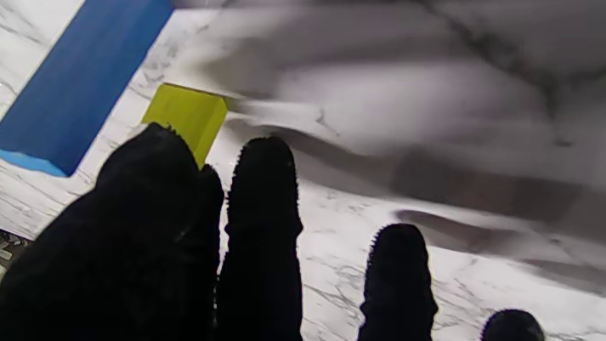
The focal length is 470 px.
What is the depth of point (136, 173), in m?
0.084
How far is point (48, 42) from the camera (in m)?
0.135
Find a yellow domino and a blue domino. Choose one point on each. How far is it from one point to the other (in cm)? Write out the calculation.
Yellow domino: at (186, 110), depth ≈ 12.3 cm
Blue domino: at (53, 118), depth ≈ 8.5 cm
Difference in the image plane ≈ 2.1 cm
Depth difference = 12.3 - 8.5 = 3.8 cm
Distance = √(difference in the image plane² + depth difference²) = √(2.1² + 3.8²) = 4.3 cm
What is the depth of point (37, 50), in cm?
14.2
